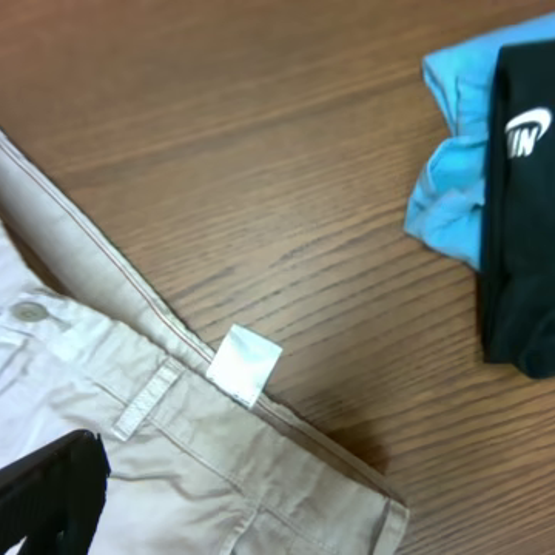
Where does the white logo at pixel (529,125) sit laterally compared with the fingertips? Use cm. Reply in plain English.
The lateral offset of the white logo at pixel (529,125) from the gripper fingertips is 10 cm to the right.
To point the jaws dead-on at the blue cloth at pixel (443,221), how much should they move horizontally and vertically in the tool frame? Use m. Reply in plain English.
The sideways and vertical offset from the gripper's axis to the blue cloth at pixel (443,221) is 0.06 m to the right and 0.03 m down.
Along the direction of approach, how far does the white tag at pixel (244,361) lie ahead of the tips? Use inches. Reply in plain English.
The approach-axis offset between the TCP and the white tag at pixel (244,361) is 8 in.
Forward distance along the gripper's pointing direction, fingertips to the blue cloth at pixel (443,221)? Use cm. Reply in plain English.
Projected onto the approach axis, the distance from the fingertips to the blue cloth at pixel (443,221) comes to 23 cm.
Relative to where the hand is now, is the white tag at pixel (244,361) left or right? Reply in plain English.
For alignment with the white tag at pixel (244,361), the direction of travel is left.
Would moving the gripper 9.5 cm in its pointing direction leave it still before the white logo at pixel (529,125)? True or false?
True
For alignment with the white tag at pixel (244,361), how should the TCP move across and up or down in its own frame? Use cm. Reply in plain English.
To line the gripper up with the white tag at pixel (244,361) in its own frame, it should move 6 cm to the left and 11 cm down.
